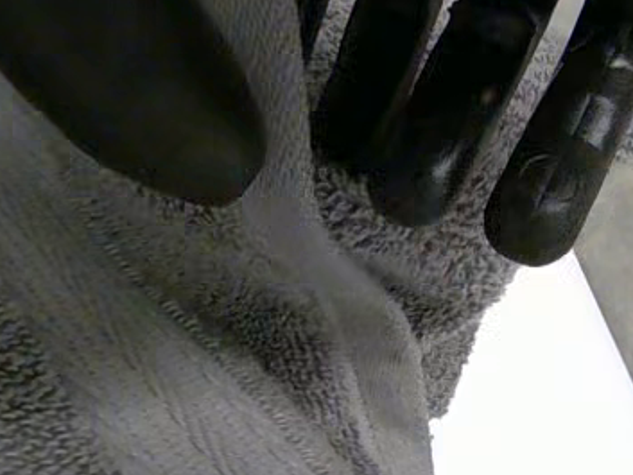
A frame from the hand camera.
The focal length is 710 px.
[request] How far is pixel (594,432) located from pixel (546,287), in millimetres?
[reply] About 107mm
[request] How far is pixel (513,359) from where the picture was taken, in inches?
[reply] About 17.6in
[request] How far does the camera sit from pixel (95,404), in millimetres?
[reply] About 105mm
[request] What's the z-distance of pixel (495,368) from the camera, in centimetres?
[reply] About 43.0cm
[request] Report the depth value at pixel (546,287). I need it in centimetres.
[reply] About 52.0cm
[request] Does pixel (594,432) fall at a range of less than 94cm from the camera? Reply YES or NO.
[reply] YES
